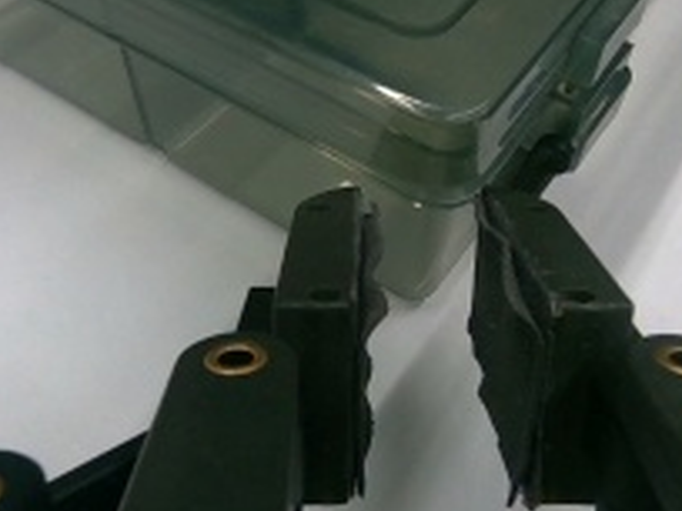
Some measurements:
Measure how much further back point (x=563, y=35) is relative to point (x=312, y=365). Measure in centimetres. Digits only.
3.5
Who is nearer to the camera, point (x=442, y=322) or point (x=519, y=101)?
point (x=519, y=101)
what is distance of point (x=459, y=509) to the camera
Measure in centimetres. Digits only.
11.1
How far back is point (x=175, y=182) relative to point (x=513, y=95), as seen by the camera (centimetres)? Digits only.
5.0
Point (x=459, y=509) to point (x=519, y=101), how far (centimetres)? Digits only.
6.2
distance point (x=442, y=322) and point (x=312, y=365)
Measure in centimetres. Digits only.
6.2
